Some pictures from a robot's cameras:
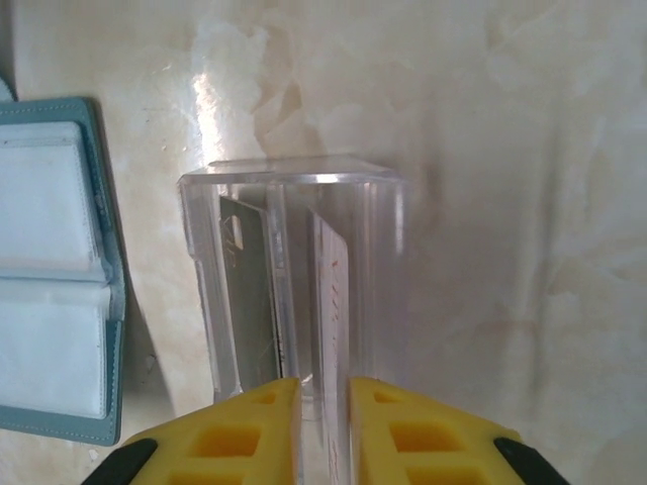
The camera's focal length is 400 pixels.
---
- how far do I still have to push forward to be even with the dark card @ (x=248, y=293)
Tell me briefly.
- Still 72mm.
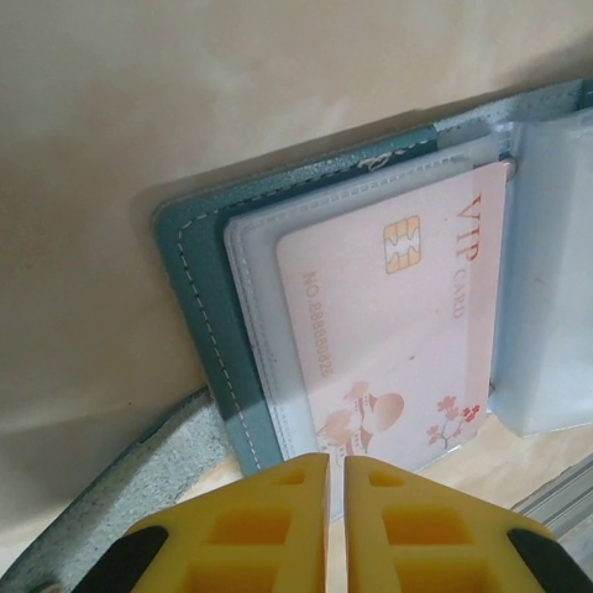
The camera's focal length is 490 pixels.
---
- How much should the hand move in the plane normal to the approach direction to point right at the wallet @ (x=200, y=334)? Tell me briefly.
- 26mm left and 26mm up should do it.
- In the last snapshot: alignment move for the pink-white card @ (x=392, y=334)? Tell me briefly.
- It needs 12mm right and 16mm up.
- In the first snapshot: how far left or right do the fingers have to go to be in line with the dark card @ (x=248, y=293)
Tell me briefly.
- 32mm left to line up with the dark card @ (x=248, y=293).
